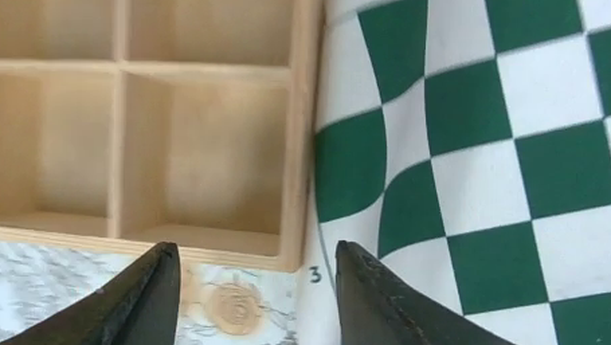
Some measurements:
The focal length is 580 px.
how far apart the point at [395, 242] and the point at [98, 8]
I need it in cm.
19.0
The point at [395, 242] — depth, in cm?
27.4
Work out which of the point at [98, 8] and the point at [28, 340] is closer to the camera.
point at [28, 340]
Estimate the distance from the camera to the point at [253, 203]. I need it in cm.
28.5
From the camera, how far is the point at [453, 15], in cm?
26.5
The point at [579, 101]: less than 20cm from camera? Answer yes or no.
no
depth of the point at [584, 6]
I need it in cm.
25.6
